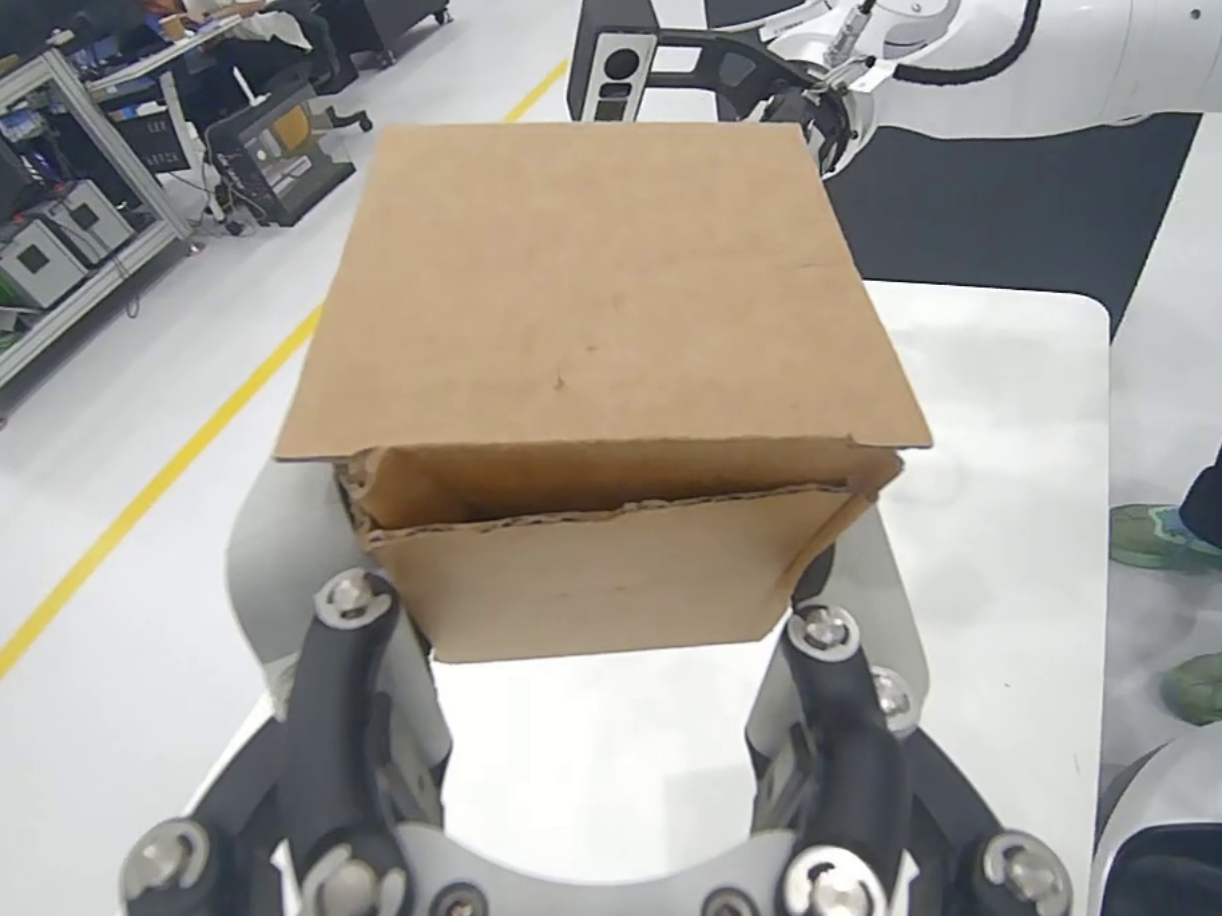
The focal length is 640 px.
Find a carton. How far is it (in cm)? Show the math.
Pixel: (590, 293)
Edge pixels: (295, 396), (911, 387)
Span in pixels = √((911 - 295)² + (396 - 387)²) = 616 px
True span ≈ 8.3 cm
Distance from the camera = focal length · true span / span in pixels = 640 · 8.3 / 616 = 8.6 cm
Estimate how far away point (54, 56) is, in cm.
227.7
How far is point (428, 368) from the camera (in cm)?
8.6
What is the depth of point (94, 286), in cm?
254.4
